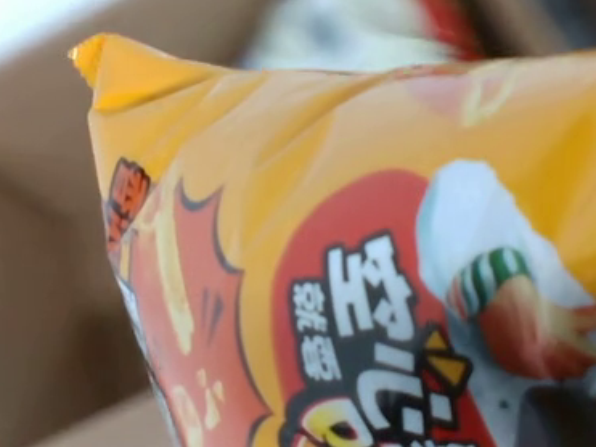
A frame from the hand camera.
<question>For this image, determine the depth of the box at (4, 301). In inches, please.</question>
<answer>18.8 inches</answer>
<question>The spot at (5, 415) further away than the spot at (81, 219)? Return a boolean.</question>
<answer>False</answer>
<question>How far is the spot at (195, 39) from where the picture was taken in inches?</question>
<answer>20.8 inches</answer>
<question>Please report the distance between the lens and the spot at (58, 172). In inches, please.</question>
<answer>22.3 inches</answer>
<question>Camera-to-spot at (79, 156) range in inches?</question>
<answer>22.2 inches</answer>
<question>What's the z-distance of the spot at (28, 225) from the camera in inches?</question>
<answer>21.3 inches</answer>
<question>Depth reading at the spot at (298, 18) in inches?</question>
<answer>20.0 inches</answer>
